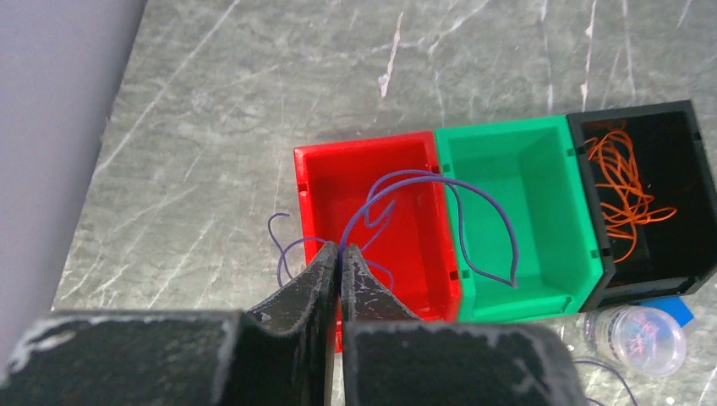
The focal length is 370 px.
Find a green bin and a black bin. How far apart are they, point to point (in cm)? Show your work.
Green bin: pixel (511, 156), depth ~ 38.2 cm
Black bin: pixel (668, 266), depth ~ 36.1 cm
Gap in the image plane ~ 18.6 cm
Depth gap = 38.2 - 36.1 = 2.1 cm
Total distance = sqrt(gap in the image plane**2 + depth gap**2) = sqrt(18.6**2 + 2.1**2) = 18.7 cm
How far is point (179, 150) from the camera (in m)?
0.38
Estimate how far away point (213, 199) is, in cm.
37.4
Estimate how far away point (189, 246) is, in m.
0.36
